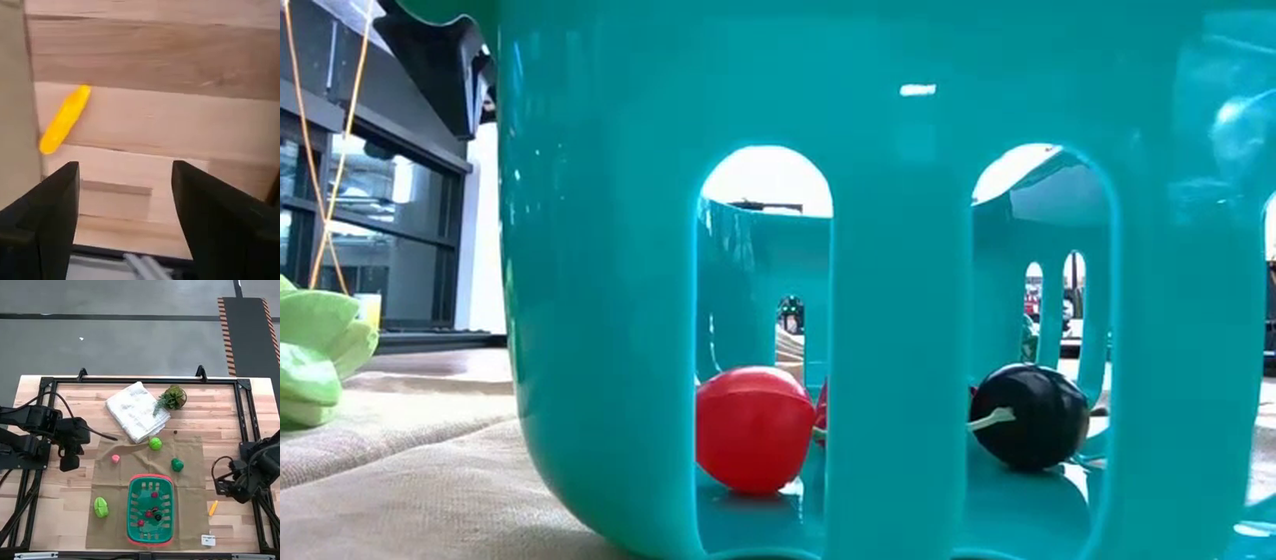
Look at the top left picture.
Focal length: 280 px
[INFO] width of the carrot located at (64, 120) (cm): 1.6
[INFO] viewer distance to the carrot located at (64, 120) (cm): 19.7
